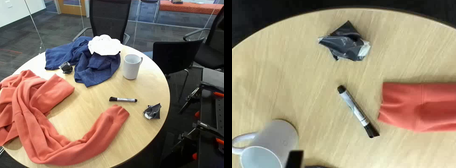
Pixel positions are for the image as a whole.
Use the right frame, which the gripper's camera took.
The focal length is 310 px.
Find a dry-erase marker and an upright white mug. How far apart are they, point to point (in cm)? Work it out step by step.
Dry-erase marker: pixel (356, 110), depth ≈ 63.7 cm
Upright white mug: pixel (279, 138), depth ≈ 64.6 cm
Gap in the image plane ≈ 17.0 cm
Depth gap = 64.6 − 63.7 = 0.9 cm
Total distance = √(gap in the image plane² + depth gap²) = √(17.0² + 0.9²) = 17.0 cm
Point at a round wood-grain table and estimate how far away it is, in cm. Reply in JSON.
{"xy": [284, 75], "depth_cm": 64.2}
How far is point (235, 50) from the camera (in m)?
0.64
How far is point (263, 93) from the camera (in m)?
0.67
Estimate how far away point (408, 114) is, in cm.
60.6
